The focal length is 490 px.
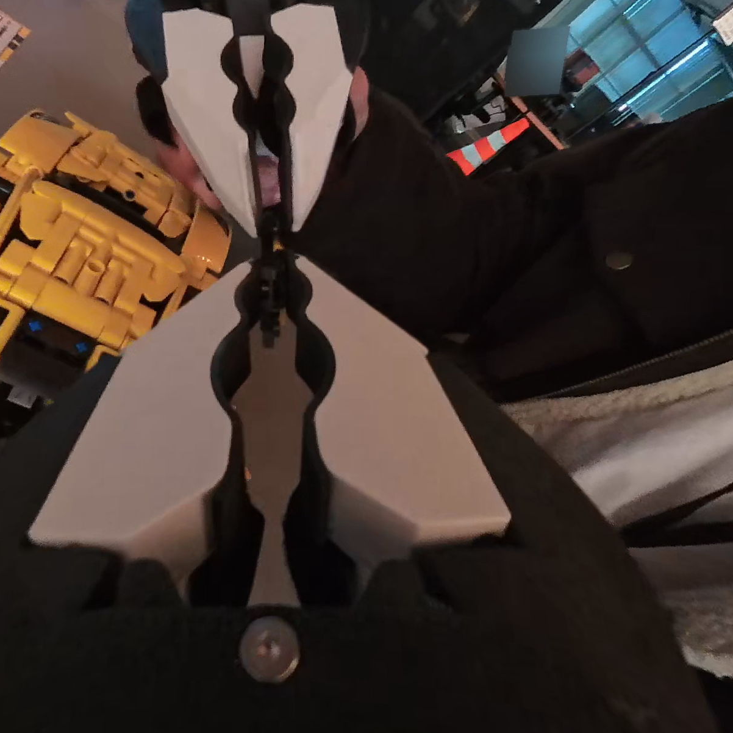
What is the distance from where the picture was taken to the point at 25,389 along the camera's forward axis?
13.9 cm

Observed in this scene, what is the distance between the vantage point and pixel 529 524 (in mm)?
74

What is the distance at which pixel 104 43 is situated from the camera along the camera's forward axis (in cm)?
34.4

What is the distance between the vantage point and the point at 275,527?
26.0cm

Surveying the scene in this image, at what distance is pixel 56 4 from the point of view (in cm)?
32.1

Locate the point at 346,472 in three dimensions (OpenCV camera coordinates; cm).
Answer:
(-0.4, 1.5, 7.5)

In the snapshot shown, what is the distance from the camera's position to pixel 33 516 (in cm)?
6.2

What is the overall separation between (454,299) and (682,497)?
19.3cm

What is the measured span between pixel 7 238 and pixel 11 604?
147 mm

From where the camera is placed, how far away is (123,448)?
72 millimetres

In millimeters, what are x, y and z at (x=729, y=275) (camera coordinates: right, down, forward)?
(191, -54, 302)

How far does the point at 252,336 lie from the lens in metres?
0.31

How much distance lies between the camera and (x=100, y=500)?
0.214 ft

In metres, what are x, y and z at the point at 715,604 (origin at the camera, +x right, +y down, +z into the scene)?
(0.148, 0.101, 0.264)
